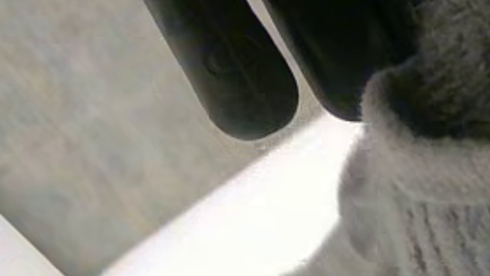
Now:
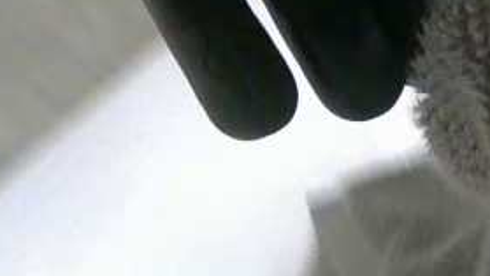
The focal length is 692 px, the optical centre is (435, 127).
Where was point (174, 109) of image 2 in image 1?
[304, 168]
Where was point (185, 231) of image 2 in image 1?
[271, 275]
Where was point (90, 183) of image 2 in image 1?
[218, 231]
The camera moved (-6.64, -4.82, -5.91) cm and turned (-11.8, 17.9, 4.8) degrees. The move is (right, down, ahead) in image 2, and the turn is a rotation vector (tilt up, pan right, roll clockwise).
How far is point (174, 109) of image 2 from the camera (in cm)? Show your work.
In image 1: (304, 168)
Lens distortion: small
With the camera's turn undone = (304, 168) rotated by (11.8, -17.9, -4.8) degrees = (53, 42)
Parallax in x = 53 − 174 = -121 px
Pixels from centre = 53 − 435 = -382 px
Depth = (focal length × move right − pixels from centre × move ahead) / parallax = (692 × (-6.64) − (-382) × (-5.91)) / (-121) = (-4594.88 − 2257.62) / (-121) = -6852.5 / (-121) = 56.6 cm
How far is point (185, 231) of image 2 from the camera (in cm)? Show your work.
In image 1: (271, 275)
Lens distortion: small
With the camera's turn undone = (271, 275) rotated by (11.8, -17.9, -4.8) degrees = (32, 163)
Parallax in x = 32 − 185 = -153 px
Pixels from centre = 32 − 435 = -403 px
Depth = (focal length × move right − pixels from centre × move ahead) / parallax = (692 × (-6.64) − (-403) × (-5.91)) / (-153) = (-4594.88 − 2381.73) / (-153) = -6976.61 / (-153) = 45.6 cm
